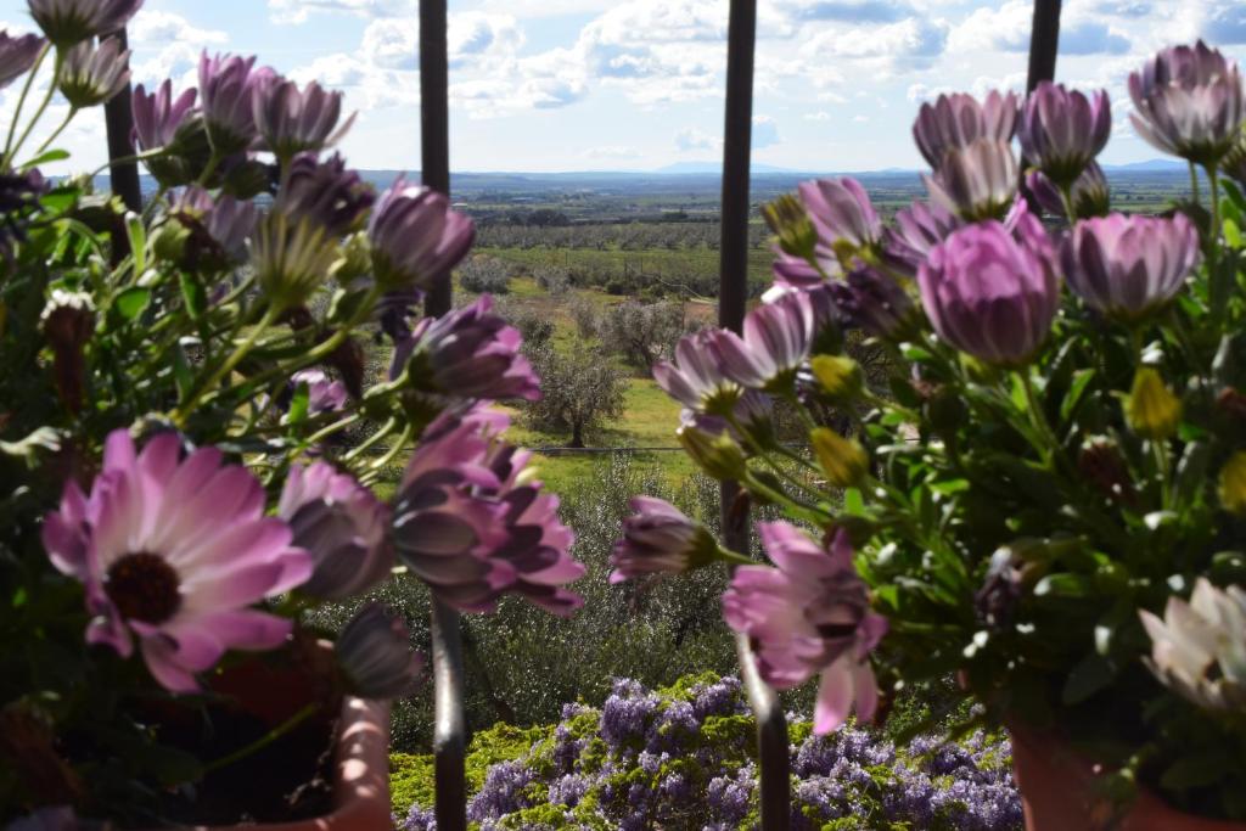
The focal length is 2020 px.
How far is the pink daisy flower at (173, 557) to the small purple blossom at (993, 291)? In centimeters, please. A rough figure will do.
about 21 centimeters

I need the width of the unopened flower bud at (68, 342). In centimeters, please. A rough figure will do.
about 1 centimeter

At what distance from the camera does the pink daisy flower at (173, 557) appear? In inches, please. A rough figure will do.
about 17 inches

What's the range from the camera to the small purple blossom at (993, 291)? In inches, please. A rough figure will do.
about 20 inches

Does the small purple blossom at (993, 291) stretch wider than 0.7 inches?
yes

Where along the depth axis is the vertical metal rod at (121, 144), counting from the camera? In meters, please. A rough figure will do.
about 0.83 meters

